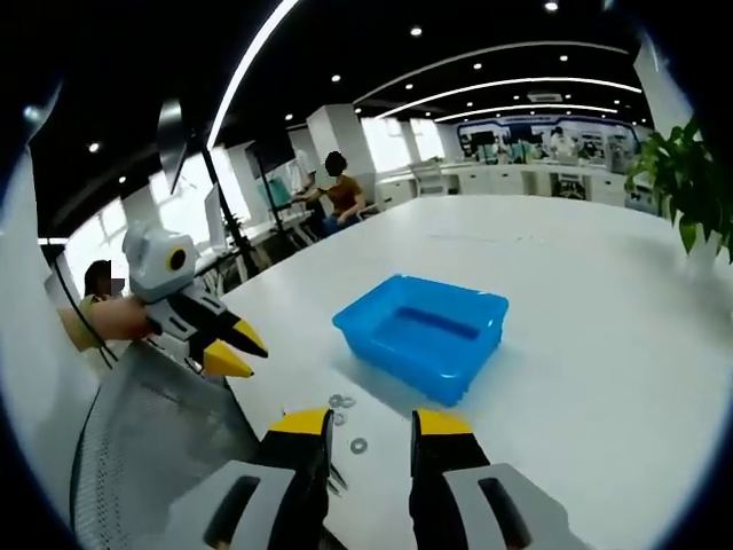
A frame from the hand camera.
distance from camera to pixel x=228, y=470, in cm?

That's 4.8 cm.

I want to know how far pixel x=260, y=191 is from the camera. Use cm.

Roughly 190.6 cm.

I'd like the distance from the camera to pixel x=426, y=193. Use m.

Close to 2.939 m.

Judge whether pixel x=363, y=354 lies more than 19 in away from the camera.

no

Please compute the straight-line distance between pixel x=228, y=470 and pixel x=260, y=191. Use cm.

Straight line: 230.5 cm.

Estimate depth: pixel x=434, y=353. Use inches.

I'd say 10.2 in.

